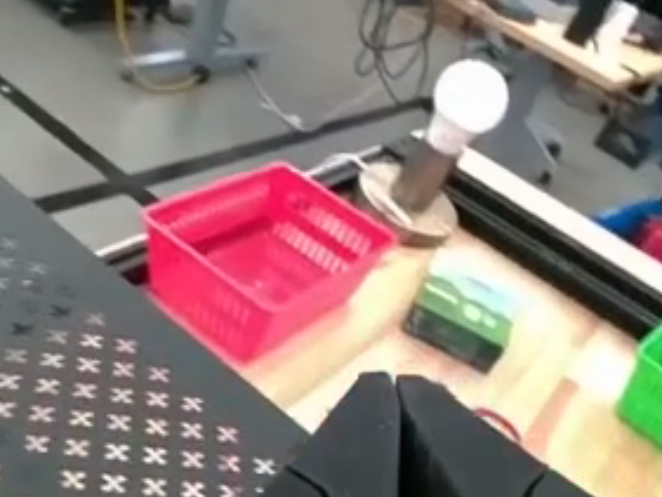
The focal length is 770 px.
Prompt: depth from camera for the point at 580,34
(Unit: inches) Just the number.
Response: 73.7

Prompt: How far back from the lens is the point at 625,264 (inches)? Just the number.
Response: 29.4

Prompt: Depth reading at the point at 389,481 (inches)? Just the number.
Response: 2.9

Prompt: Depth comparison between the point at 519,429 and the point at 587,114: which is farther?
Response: point at 587,114

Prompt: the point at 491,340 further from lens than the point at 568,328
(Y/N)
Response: N

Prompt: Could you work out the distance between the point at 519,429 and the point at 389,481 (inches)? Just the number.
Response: 18.2

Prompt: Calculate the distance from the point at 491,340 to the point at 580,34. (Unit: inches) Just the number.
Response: 60.5

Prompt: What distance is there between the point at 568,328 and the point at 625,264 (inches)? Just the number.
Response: 5.8

